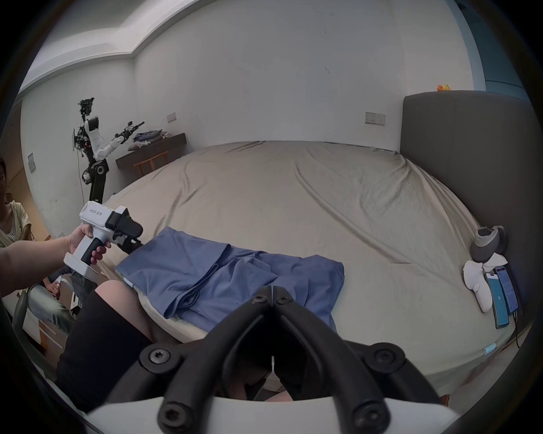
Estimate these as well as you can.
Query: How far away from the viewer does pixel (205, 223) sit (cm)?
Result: 42.3
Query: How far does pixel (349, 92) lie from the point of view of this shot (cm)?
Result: 95.2
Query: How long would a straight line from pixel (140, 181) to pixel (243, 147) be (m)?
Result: 0.865
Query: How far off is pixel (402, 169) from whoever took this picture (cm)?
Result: 66.9
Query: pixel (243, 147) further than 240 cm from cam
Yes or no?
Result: No.
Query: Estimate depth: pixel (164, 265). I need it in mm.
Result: 265
